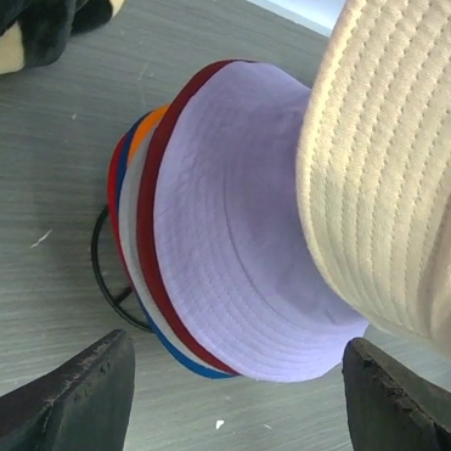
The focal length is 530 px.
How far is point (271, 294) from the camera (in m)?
0.32
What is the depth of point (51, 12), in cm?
38.4
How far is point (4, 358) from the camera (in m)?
0.40
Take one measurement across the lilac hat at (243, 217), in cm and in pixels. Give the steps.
True size ≈ 21.2 cm
Endpoints: (209, 79), (284, 381)
Size in pixels = √((284 - 209)² + (381 - 79)²) = 311 px
